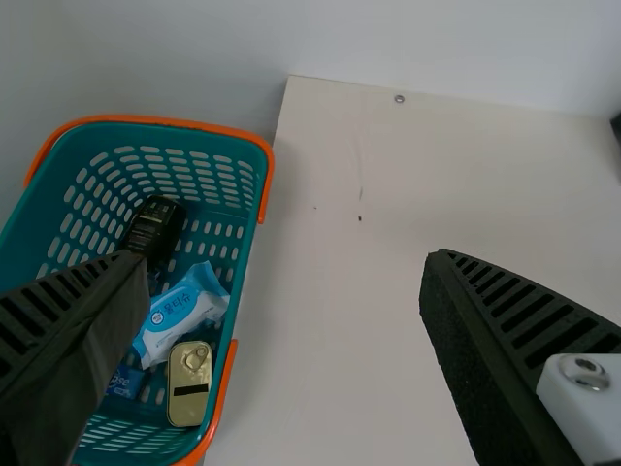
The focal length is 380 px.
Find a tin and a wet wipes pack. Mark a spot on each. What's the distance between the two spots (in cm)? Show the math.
Tin: pixel (189, 380), depth ≈ 47.9 cm
Wet wipes pack: pixel (179, 311), depth ≈ 50.6 cm
Gap in the image plane ≈ 8.5 cm
Depth gap = 50.6 - 47.9 = 2.7 cm
Distance = √(gap in the image plane² + depth gap²) = √(8.5² + 2.7²) = 8.9 cm
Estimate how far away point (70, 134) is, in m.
0.453
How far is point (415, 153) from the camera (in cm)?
52.4
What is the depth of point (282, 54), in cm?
54.5
